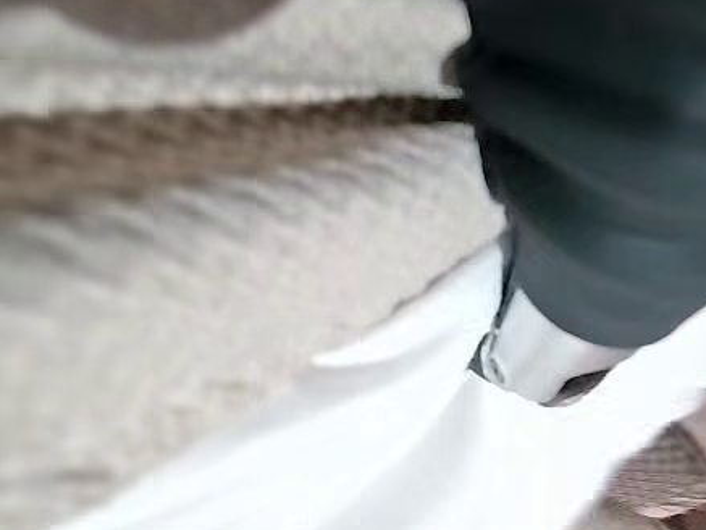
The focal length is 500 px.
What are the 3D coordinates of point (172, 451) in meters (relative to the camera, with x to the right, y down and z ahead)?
(-0.042, 0.044, 0.116)

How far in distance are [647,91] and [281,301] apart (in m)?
0.061

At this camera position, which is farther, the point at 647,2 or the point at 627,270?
the point at 627,270

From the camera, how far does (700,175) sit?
0.074m

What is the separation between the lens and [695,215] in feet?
0.269

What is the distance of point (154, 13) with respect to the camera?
8.8 cm

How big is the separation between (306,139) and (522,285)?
7.1 cm

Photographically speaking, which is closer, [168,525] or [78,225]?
[78,225]

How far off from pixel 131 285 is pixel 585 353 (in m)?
0.113

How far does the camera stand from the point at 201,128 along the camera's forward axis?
0.234 feet

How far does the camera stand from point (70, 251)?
77mm

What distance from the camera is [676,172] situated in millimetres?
74

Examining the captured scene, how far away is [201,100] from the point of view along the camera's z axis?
7.1cm

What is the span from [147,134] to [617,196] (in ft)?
0.235

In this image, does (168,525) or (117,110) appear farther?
(168,525)

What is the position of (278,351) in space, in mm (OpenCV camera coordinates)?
(-14, 16, 91)

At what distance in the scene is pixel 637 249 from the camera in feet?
0.306

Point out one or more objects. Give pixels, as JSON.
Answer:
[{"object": "white cloth", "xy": [328, 517]}]
